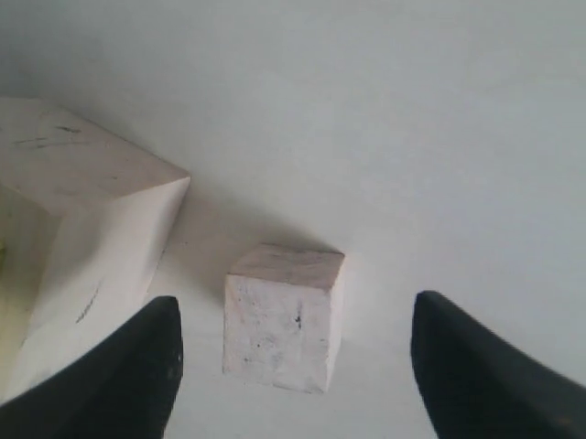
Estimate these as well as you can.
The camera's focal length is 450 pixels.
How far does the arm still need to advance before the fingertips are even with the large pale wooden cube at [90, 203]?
Around 3 centimetres forward.
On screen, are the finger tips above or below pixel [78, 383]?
The finger tips appear above pixel [78, 383] in the picture.
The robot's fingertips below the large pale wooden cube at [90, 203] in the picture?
Yes.
